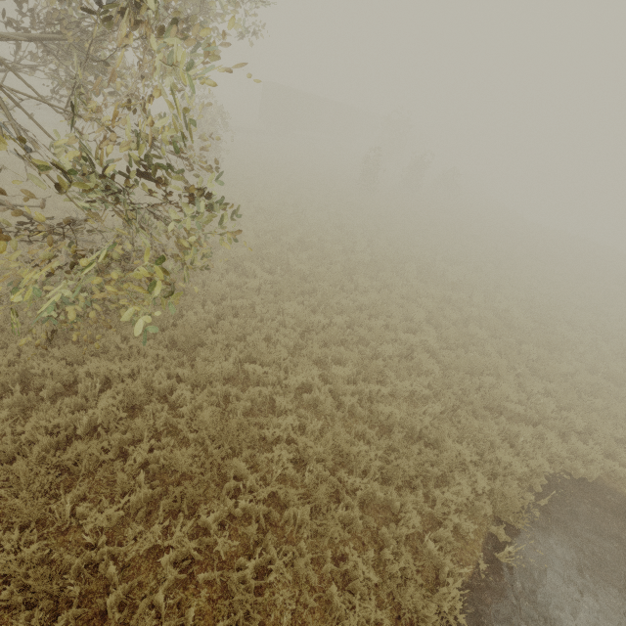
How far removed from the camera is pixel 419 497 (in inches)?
229

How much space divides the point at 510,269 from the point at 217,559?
63.4 feet

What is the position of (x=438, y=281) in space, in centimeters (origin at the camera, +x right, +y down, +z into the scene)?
(609, -154, 1516)

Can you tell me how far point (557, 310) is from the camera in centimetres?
1476

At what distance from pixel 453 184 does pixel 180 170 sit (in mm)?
34330

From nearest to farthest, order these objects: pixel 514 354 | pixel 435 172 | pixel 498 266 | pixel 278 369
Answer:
pixel 278 369
pixel 514 354
pixel 498 266
pixel 435 172

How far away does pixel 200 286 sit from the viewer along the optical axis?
9.51 m

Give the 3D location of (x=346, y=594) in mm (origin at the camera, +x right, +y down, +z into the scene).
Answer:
(478, 3987, 4438)

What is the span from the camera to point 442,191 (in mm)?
34438

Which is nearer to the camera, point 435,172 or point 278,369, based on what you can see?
point 278,369

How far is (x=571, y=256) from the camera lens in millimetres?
25172

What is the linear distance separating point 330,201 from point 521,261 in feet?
43.8

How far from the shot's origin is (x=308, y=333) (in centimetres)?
943

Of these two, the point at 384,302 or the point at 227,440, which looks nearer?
the point at 227,440

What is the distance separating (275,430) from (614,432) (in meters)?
9.66

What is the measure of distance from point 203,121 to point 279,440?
1648 centimetres

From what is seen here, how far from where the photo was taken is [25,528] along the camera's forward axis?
4.34m

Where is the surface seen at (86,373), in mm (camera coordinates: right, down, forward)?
(-4570, 1214, 6316)

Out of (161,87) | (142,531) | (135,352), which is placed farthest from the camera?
(135,352)

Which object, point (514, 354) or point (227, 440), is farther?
point (514, 354)

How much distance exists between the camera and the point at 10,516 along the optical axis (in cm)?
439

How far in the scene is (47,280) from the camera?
4637mm

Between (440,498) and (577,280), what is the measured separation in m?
21.7
